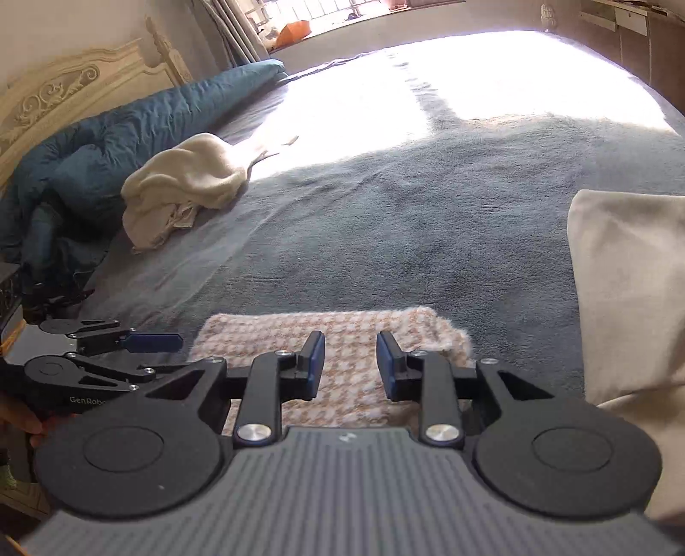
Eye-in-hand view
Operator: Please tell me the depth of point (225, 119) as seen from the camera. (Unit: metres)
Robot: 1.150 metres
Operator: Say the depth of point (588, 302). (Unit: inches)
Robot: 7.6 inches
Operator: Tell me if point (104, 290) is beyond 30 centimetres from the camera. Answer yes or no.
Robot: yes
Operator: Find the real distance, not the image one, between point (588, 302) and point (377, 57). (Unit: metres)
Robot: 1.198 metres
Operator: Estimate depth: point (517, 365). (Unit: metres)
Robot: 0.218 metres
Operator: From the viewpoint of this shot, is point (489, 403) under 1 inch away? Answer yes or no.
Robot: no
